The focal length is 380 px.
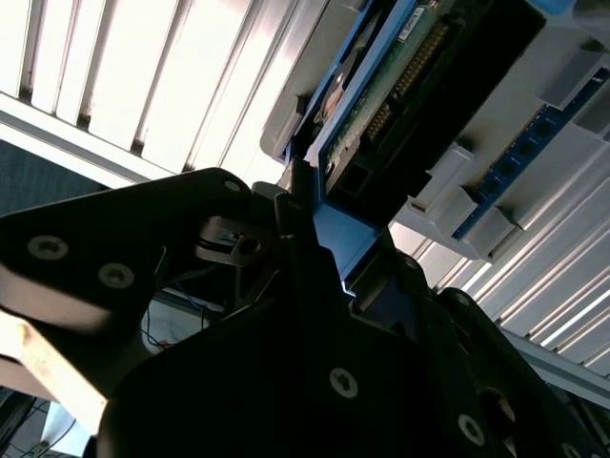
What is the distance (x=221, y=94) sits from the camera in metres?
0.26

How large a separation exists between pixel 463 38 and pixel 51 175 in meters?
1.36

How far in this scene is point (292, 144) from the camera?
0.23m

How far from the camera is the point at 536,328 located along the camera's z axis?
0.37 meters

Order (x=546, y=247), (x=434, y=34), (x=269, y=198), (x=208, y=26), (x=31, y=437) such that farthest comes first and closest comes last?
(x=31, y=437)
(x=546, y=247)
(x=208, y=26)
(x=269, y=198)
(x=434, y=34)

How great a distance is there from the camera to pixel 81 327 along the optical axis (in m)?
0.07

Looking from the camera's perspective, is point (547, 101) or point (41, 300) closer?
point (41, 300)

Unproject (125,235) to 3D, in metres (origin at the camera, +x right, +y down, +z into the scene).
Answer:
(-0.037, 0.002, 0.078)

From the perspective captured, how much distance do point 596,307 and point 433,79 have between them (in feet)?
1.22

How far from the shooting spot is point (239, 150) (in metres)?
0.28

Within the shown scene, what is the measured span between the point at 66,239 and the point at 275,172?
22.2 centimetres

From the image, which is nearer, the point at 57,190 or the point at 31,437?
the point at 57,190

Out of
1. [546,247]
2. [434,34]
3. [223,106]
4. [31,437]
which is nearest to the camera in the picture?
[434,34]

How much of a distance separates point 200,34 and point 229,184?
0.18 m

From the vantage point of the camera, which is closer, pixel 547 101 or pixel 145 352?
pixel 145 352

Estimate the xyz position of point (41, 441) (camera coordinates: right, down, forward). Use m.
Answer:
(-1.240, 1.013, 1.767)

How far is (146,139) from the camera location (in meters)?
0.28

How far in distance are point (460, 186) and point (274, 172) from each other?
0.14 metres

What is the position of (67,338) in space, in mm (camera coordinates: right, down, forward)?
(-41, 19, 65)

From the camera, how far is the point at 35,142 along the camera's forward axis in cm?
27.7

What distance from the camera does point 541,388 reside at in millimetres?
91

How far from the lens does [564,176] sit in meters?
0.28

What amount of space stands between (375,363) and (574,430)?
0.161ft
